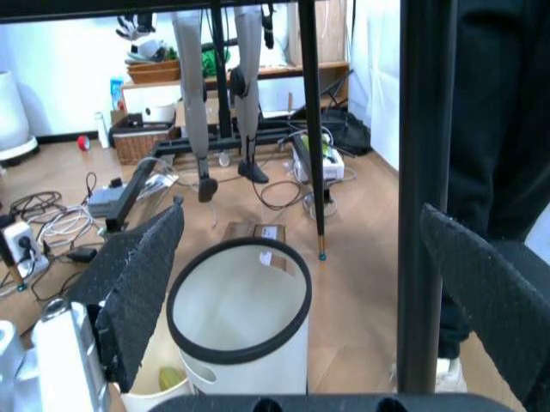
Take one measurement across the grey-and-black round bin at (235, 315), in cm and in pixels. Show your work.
Real span ≈ 21.0 cm
Edge pixels: (167, 315), (308, 315)
Apparent span = 308 − 167 = 141 px
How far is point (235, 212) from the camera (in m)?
1.504
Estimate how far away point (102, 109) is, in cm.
244.4
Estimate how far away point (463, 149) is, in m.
0.584
